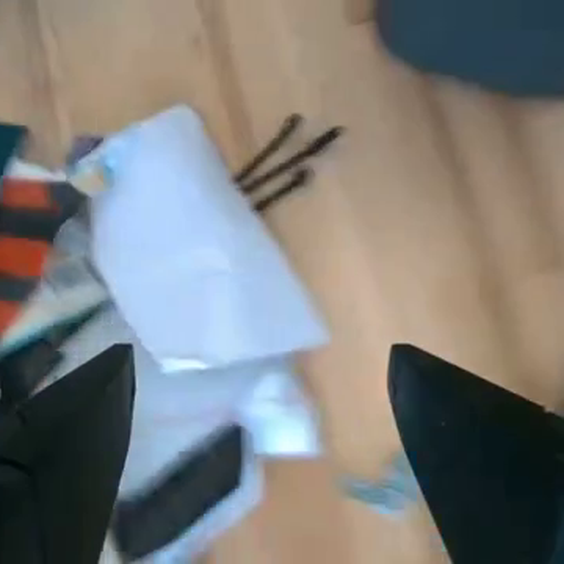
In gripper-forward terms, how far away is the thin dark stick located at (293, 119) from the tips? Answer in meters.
Roughly 0.213 meters ahead of the tips.
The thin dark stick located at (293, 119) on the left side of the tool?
No.
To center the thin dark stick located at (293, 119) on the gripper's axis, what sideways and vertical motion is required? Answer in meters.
It's 0.027 meters right and 0.039 meters up in the gripper's frame.
